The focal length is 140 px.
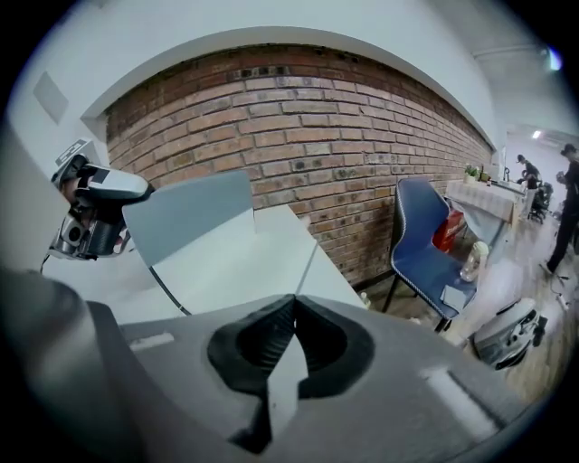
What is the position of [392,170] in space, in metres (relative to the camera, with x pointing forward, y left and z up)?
(0.636, -0.564, 0.323)

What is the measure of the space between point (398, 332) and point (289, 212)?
1.498ft

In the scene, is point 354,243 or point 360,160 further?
point 354,243

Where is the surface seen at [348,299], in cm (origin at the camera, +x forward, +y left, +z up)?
(14.6, -6.8, -8.6)

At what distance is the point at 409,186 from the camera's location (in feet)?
1.72

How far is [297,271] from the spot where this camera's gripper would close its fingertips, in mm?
102

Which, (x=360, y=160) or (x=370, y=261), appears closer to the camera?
(x=360, y=160)

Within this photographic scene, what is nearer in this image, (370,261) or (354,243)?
(354,243)

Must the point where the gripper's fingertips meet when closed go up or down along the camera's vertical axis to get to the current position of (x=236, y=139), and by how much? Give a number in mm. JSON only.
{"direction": "up", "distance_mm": 389}

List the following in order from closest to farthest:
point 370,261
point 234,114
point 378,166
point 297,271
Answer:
point 297,271 < point 234,114 < point 378,166 < point 370,261

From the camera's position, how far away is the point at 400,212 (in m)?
0.49

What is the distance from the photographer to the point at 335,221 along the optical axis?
0.68 meters

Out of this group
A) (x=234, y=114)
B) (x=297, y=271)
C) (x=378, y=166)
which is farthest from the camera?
(x=378, y=166)

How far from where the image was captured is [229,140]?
0.45 meters

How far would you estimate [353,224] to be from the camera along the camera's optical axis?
0.71 meters

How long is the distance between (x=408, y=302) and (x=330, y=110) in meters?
1.29

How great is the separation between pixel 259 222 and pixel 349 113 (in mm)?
620

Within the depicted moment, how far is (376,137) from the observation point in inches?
21.64

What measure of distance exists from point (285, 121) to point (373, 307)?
3.994 ft

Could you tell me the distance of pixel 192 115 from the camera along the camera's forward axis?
37.0 cm

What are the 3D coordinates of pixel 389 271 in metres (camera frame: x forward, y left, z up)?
(0.977, -0.817, -0.364)

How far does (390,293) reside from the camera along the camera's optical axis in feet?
2.10

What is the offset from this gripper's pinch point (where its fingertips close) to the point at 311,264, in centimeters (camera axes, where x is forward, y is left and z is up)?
(11.0, -4.0, -0.6)

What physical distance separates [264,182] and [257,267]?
0.40 meters

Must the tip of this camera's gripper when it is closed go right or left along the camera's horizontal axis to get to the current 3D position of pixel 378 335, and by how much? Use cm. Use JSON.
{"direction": "right", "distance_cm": 4.3}

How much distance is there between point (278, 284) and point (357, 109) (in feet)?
2.52

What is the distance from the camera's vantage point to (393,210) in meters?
0.74
